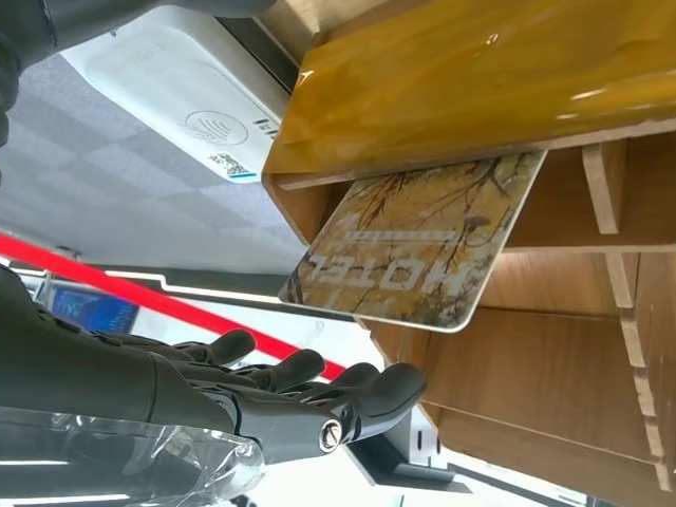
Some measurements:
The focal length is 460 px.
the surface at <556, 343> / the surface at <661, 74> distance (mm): 138
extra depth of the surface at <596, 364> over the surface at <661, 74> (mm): 102
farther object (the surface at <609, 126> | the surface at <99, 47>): surface at <99, 47>
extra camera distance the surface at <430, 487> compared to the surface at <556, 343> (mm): 985
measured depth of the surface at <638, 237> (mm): 107
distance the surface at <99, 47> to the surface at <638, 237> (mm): 191
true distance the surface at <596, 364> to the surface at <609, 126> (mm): 130
